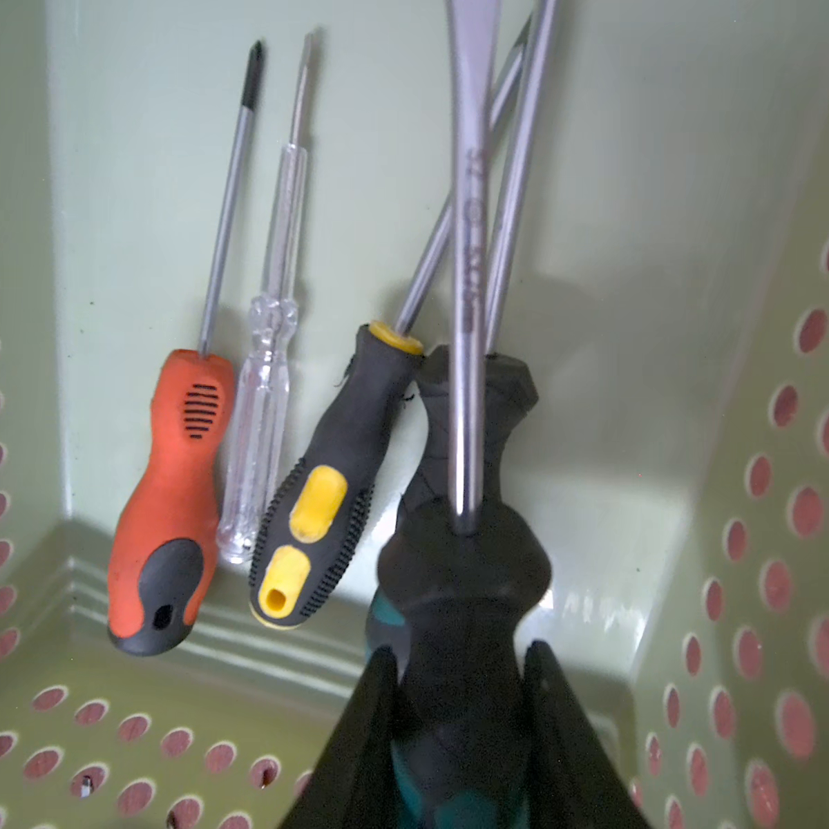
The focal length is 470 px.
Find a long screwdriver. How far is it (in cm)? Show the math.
Location: (162, 557)
Opposite edges: (144, 655), (263, 50)
Span in the image = √((263 - 144)² + (655 - 50)²) = 617 px
Actual span ≈ 15.3 cm
Depth = focal length × actual span / span in the image = 470 × 15.3 / 617 = 11.7 cm
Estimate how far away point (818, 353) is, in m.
0.09
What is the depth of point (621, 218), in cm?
11.3
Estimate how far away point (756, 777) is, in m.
0.09
